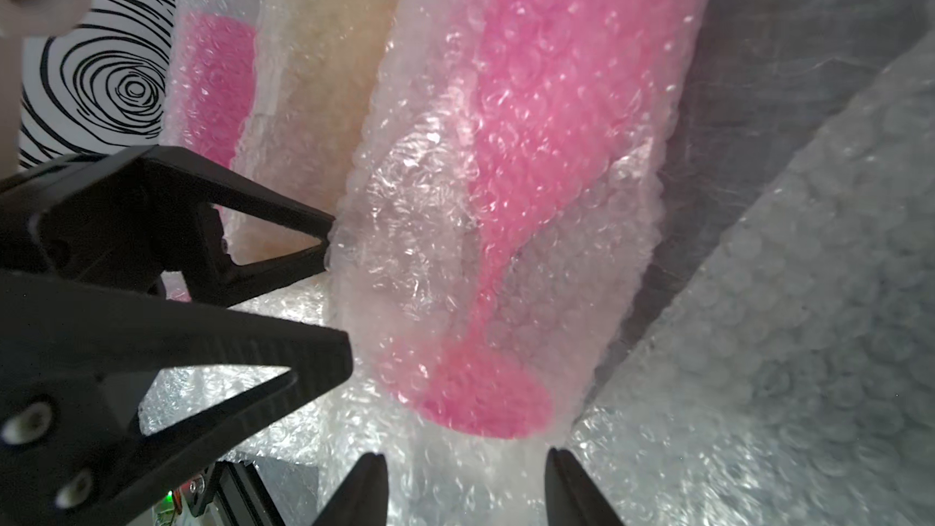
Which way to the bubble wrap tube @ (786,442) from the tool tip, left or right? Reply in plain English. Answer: Relative to my fingers, the bubble wrap tube @ (786,442) is on my right.
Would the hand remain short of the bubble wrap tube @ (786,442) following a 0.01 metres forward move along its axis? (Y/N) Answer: Y.
